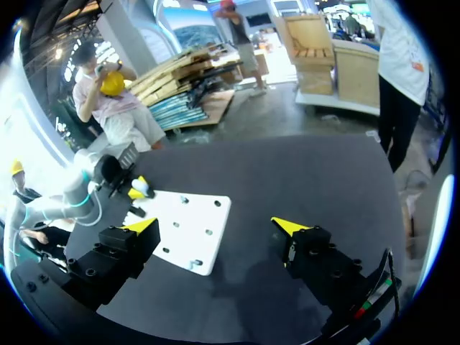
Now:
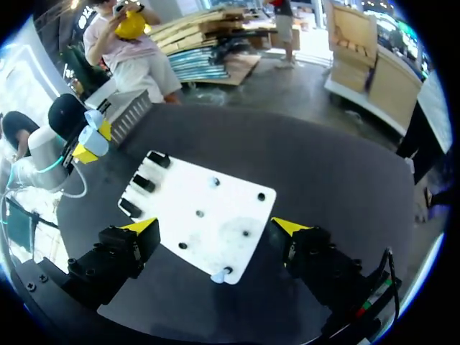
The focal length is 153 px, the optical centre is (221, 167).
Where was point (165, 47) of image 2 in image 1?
[146, 99]
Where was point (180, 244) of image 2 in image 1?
[164, 249]
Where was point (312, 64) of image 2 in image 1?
[283, 83]
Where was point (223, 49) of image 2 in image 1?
[198, 92]
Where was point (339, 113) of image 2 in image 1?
[316, 121]
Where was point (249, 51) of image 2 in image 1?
[223, 87]
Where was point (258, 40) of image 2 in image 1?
[229, 75]
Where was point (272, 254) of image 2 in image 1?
[233, 246]
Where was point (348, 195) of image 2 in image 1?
[298, 184]
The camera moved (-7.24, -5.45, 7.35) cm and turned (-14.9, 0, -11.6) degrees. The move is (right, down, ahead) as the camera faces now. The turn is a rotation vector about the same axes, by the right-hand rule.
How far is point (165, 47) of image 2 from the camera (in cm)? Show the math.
Same point in image 1: (146, 99)
Lens distortion: too large to triangulate
Estimated depth ≈ 128.8 cm
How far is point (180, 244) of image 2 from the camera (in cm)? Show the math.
Same point in image 1: (164, 249)
Lens distortion: too large to triangulate
Estimated depth ≈ 21.2 cm
